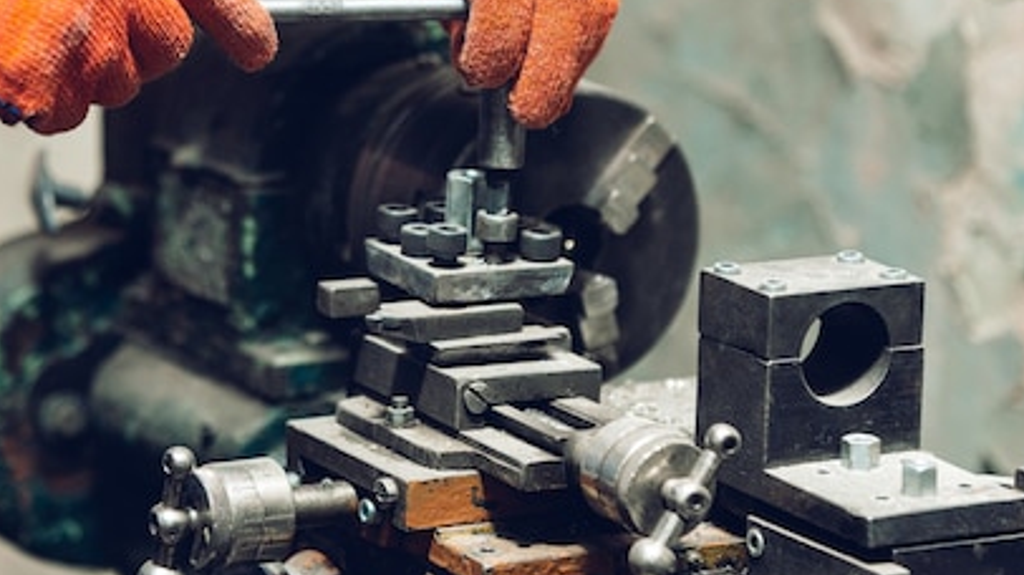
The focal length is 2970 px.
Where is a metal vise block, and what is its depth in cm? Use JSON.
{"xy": [808, 356], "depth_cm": 118.2}
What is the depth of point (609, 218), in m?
1.329
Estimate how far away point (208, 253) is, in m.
1.450
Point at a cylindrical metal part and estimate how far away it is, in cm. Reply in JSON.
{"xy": [631, 467], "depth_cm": 110.1}
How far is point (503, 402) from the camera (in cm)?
118.5
